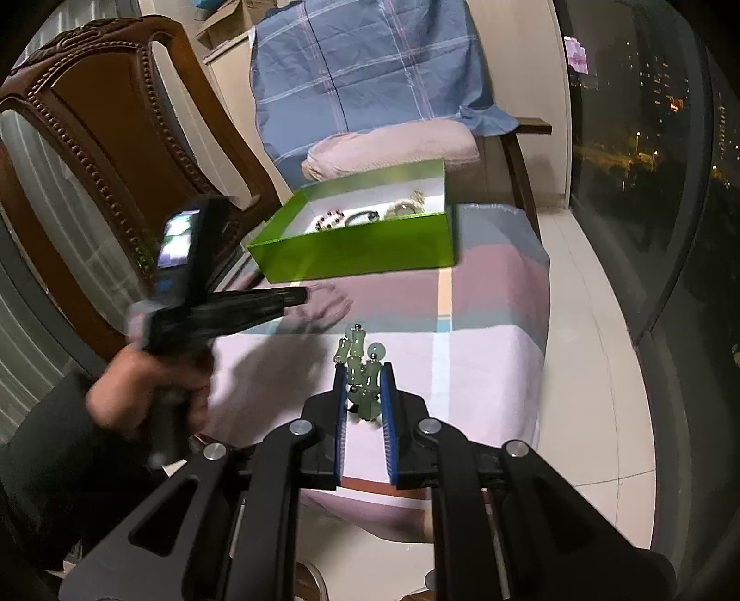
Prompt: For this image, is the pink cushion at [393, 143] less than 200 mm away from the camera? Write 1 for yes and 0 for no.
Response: 0

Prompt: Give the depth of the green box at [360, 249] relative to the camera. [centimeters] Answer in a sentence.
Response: The depth of the green box at [360, 249] is 33.4 cm.

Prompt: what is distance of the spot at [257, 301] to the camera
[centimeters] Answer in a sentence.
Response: The depth of the spot at [257, 301] is 19.9 cm.

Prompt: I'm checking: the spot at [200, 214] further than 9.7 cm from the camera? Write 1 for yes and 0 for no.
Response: 1

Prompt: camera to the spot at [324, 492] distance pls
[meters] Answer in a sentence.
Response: Measured from the camera, the spot at [324, 492] is 0.183 m away.

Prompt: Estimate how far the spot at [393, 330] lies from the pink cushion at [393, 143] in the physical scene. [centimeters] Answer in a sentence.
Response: The 3D distance between the pink cushion at [393, 143] and the spot at [393, 330] comes to 44.8 cm.

